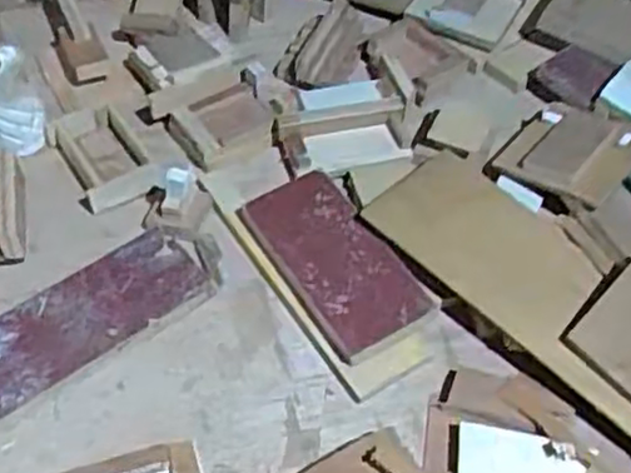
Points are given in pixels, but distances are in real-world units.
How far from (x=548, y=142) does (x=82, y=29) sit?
1.737 ft

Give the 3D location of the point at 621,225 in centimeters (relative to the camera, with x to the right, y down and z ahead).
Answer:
(28.8, -1.0, 78.3)

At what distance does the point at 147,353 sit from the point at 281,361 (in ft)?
0.387

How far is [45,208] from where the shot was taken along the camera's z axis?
84.6cm

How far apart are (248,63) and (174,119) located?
10.2 centimetres

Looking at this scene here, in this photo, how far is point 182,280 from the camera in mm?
741

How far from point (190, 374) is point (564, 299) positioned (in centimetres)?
33.1

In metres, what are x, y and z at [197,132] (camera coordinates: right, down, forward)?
(-0.125, -0.111, 0.874)

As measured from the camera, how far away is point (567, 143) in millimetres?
853

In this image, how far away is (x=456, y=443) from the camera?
0.674 m

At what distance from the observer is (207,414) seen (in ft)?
2.274

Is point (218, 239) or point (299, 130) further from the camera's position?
point (299, 130)

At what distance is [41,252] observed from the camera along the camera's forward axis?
0.802m

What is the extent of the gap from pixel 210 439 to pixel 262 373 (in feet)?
0.246

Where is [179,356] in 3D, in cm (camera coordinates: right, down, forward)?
(-11.8, 10.4, 71.9)

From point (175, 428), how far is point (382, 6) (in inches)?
22.63

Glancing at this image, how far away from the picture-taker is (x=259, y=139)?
0.874 metres

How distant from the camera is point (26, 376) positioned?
682 millimetres

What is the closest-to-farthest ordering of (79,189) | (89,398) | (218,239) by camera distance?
(89,398) → (218,239) → (79,189)

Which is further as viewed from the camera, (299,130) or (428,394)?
(299,130)

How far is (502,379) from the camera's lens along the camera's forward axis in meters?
0.700

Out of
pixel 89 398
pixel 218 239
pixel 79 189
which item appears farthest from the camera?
pixel 79 189
